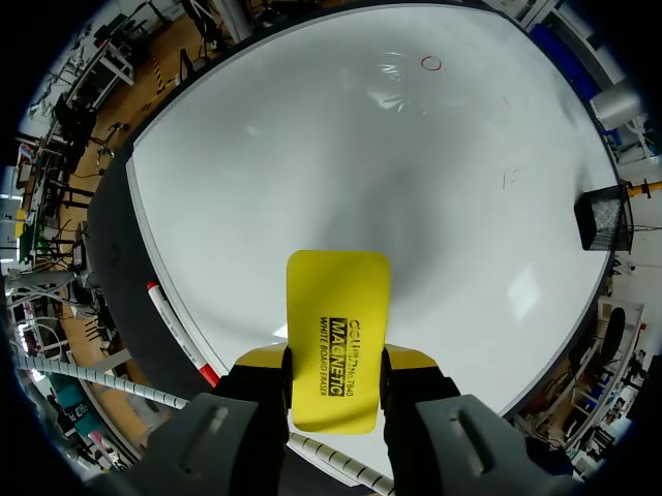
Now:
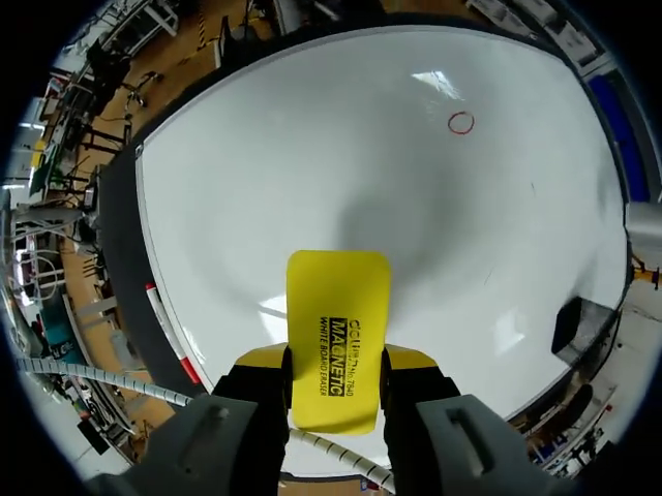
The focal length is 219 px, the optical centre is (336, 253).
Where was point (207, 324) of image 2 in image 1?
[227, 305]
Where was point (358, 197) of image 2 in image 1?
[368, 122]
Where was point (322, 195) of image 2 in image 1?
[334, 126]
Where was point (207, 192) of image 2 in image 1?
[212, 156]
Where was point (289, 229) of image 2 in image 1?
[309, 161]
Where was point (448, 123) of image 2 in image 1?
[421, 63]
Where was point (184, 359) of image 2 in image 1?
[205, 366]
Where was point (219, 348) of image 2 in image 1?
[247, 333]
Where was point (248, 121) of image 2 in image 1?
[246, 90]
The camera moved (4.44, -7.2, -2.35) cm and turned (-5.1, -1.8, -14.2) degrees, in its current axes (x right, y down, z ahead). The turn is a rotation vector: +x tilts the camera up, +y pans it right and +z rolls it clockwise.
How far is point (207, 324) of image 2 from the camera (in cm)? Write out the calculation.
In image 1: (227, 305)
Lens distortion: too large to triangulate
Depth by eye ≈ 19.9 cm
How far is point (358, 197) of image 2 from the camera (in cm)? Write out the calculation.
In image 1: (368, 122)
Lens distortion: too large to triangulate
Depth by eye ≈ 17.7 cm
